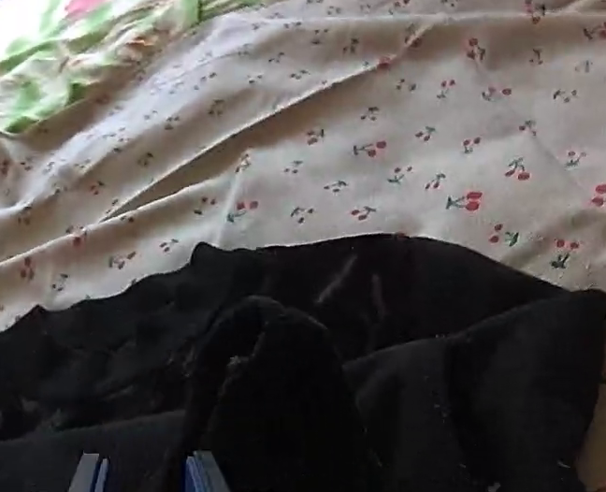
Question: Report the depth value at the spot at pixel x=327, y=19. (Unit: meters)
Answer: 0.475 meters

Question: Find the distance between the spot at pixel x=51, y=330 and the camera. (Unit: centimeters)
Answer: 36.6 centimeters

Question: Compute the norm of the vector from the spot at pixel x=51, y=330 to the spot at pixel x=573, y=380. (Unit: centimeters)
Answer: 27.5 centimeters

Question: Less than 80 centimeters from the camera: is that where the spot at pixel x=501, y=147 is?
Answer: yes

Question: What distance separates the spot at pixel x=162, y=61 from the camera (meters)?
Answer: 0.561 meters

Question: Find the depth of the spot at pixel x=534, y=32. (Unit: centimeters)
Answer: 38.3 centimeters

